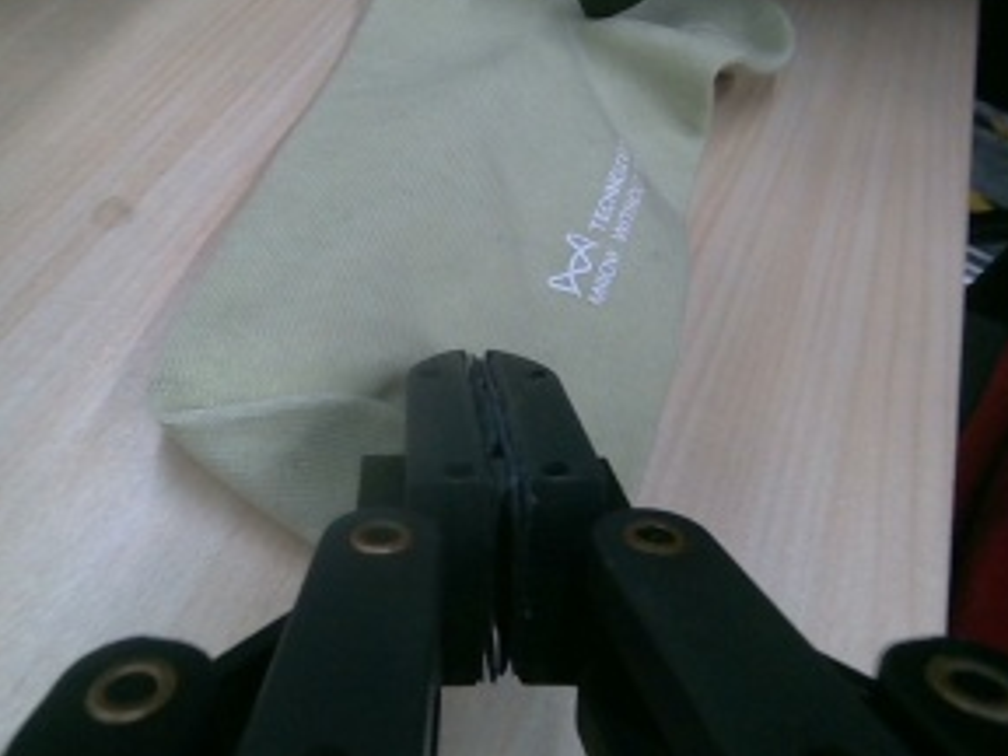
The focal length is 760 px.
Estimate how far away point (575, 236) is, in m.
0.141
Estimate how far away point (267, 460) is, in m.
0.093
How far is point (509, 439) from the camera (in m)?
0.080
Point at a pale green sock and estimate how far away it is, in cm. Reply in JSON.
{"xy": [456, 222], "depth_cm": 13.0}
